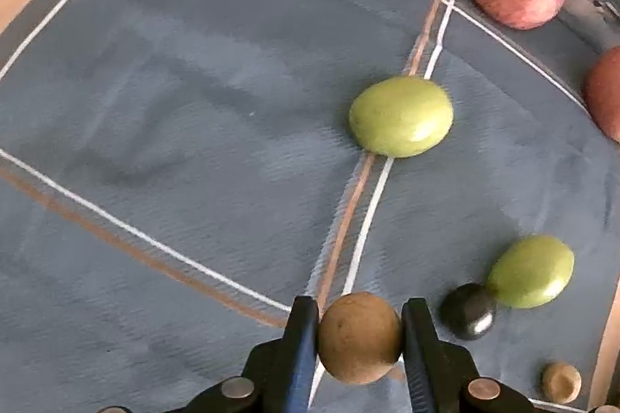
Q1. Hey, how would you shift the small round tan-brown fruit near (360,325) so it ends up where the green fruit near (402,116) is? Use the camera's left/right, up/down and forward/back.
A. 2 cm to the left, 7 cm down, 8 cm forward
B. 2 cm to the right, 7 cm down, 8 cm forward
C. 2 cm to the left, 7 cm up, 8 cm forward
D. 2 cm to the right, 7 cm up, 8 cm forward
A1. D

Q2. Does the green fruit near (402,116) measure narrower than 6.6 cm?
A. Yes
B. No
A2. A

